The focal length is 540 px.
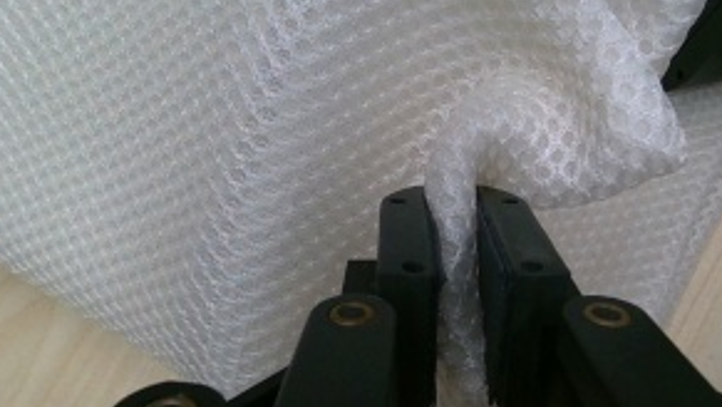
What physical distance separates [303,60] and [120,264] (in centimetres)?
7.5

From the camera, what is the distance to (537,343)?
0.076 meters

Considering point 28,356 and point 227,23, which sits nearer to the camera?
point 227,23

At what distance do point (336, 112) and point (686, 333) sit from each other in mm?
111

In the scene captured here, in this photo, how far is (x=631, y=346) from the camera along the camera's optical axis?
0.205 ft

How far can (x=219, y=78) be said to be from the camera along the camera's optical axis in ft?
0.445

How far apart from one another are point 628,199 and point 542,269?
0.078 m

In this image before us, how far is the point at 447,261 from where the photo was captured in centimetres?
9.6

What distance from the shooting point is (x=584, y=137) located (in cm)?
10.2

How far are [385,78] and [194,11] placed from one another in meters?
0.051

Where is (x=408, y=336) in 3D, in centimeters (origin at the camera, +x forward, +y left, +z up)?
(7.8, -0.7, -2.0)

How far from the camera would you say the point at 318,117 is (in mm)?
128

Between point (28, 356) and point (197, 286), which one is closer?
point (197, 286)

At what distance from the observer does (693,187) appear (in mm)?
142

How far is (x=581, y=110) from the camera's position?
102 mm

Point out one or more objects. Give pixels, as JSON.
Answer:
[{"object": "white mesh cloth", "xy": [259, 95]}]

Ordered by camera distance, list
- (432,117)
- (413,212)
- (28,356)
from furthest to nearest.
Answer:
(28,356)
(432,117)
(413,212)

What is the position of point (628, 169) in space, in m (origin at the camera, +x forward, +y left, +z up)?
(0.098, -0.051, 0.006)
